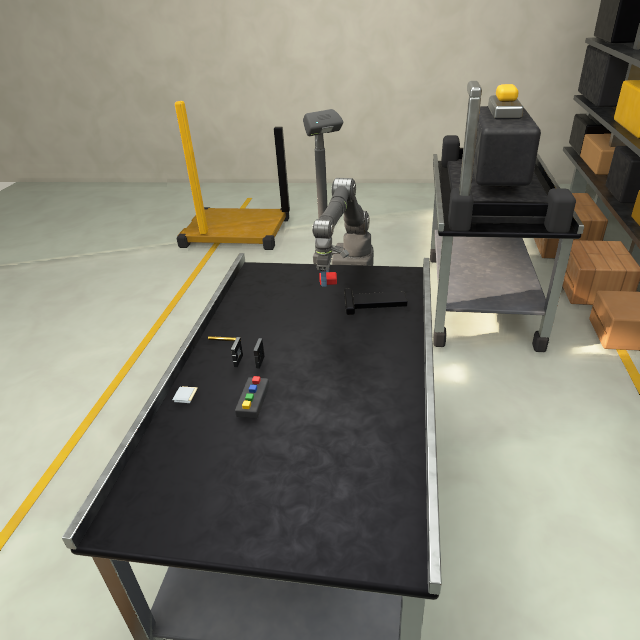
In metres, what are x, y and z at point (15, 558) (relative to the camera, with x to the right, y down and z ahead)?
(-1.373, 1.076, 2.342)

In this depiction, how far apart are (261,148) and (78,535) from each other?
214.09 inches

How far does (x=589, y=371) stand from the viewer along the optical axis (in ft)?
10.487

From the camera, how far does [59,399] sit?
10.603 feet

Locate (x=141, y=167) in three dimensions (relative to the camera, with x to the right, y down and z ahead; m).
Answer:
(-2.253, -1.925, 6.555)

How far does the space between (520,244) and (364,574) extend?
3289 mm

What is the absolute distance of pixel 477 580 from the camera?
2151 millimetres

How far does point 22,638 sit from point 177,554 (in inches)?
47.64

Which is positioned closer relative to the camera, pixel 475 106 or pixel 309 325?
pixel 309 325

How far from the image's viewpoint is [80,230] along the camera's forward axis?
545.7cm

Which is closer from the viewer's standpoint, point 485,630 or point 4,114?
point 485,630

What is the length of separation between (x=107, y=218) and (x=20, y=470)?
3.576 metres

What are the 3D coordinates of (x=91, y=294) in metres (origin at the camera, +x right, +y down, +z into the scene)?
(-1.897, -0.212, 4.312)

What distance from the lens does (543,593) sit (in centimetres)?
209.3

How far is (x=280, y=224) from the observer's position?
5122 mm

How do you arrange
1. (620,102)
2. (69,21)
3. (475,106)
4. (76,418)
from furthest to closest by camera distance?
(69,21), (620,102), (76,418), (475,106)

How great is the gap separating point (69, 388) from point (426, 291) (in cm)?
236.3

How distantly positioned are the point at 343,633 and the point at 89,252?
433.8cm

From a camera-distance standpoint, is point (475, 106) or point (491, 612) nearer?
point (491, 612)

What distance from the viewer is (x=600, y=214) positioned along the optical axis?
425.3 cm

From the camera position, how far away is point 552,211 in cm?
284.8

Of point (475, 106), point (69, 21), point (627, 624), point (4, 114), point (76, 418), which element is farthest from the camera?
point (4, 114)

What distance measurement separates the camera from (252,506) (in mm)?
1504
